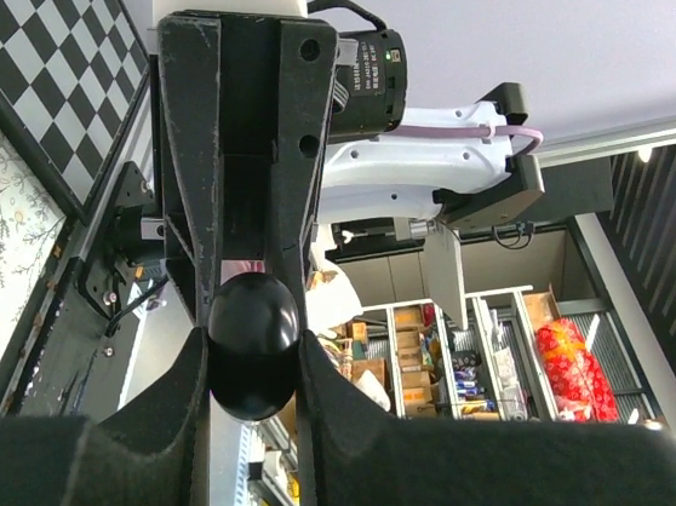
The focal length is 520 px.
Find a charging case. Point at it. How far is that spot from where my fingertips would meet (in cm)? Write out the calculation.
Where the fingertips would meet: at (260, 335), depth ≈ 14.9 cm
Charging case: at (251, 318), depth ≈ 12.7 cm
Ahead = object depth - fingertip depth = 12.7 - 14.9 = -2.2 cm
Right of the fingertips ≈ -0.2 cm
Down from the fingertips ≈ -0.7 cm
Total distance = √(ahead² + right² + down²) = √((-2.2)² + (-0.2)² + (-0.7)²) = 2.3 cm
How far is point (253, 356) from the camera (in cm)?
12.5
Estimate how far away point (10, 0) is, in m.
0.436
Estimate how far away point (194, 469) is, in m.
0.067
